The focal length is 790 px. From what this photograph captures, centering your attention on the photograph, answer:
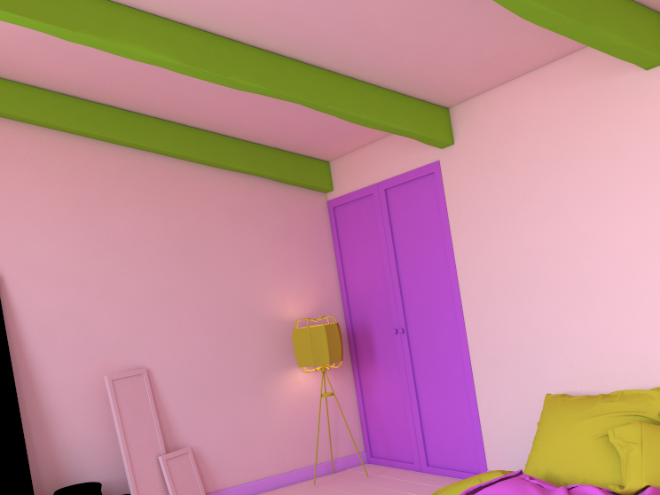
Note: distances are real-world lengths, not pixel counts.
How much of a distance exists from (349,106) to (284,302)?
230 cm

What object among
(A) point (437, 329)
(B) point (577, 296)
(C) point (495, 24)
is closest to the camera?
(C) point (495, 24)

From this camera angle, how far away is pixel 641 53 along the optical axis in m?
4.57

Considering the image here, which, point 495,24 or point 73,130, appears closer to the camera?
point 495,24

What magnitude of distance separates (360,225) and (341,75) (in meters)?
1.94

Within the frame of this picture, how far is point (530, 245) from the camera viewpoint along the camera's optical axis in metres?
5.62

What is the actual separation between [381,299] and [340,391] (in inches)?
41.2

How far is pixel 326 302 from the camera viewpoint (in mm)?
7559

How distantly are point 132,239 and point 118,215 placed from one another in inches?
9.2

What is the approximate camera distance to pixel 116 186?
260 inches

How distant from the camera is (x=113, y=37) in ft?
15.8

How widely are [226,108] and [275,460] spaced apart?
3.14 meters

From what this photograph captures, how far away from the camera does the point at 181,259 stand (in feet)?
22.4

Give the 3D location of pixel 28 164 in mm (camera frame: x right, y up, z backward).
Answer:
(-2425, 669, -6251)

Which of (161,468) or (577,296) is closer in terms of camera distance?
(577,296)

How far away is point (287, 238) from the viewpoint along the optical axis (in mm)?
7434

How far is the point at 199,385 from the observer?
6.75 m

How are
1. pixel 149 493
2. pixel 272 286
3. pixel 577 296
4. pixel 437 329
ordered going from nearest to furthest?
pixel 577 296 → pixel 149 493 → pixel 437 329 → pixel 272 286

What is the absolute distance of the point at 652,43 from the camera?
4586mm

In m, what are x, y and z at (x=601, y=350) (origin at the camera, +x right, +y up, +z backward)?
(1.76, -0.67, -5.18)

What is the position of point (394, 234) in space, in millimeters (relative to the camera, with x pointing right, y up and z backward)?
(557, 109, -6922)

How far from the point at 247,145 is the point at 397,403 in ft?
8.87

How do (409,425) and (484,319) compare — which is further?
(409,425)
